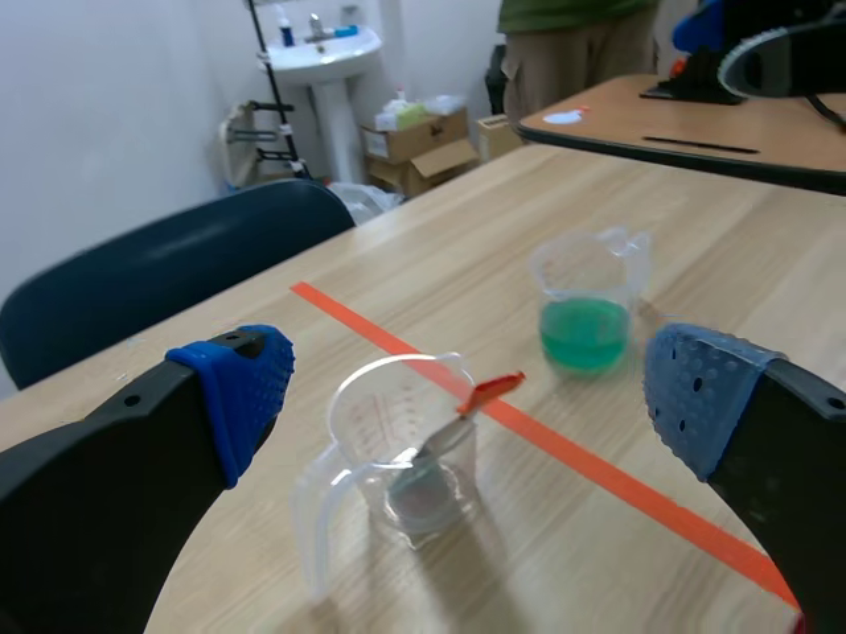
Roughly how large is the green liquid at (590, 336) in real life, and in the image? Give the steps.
Real size ~ 7.0 cm
Endpoints: (541, 336), (627, 336)
Apparent size = 627 - 541 = 86 px
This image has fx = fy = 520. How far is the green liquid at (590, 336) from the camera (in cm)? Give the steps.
Depth = focal length * real size / apparent size = 520 * 7.0 / 86 = 42.3 cm
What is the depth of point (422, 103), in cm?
243.3
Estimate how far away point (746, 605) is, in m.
0.279
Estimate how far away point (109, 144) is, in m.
1.311
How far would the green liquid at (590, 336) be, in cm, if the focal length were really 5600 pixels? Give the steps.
Depth = focal length * real size / apparent size = 5600 * 7.0 / 86 = 455.8 cm
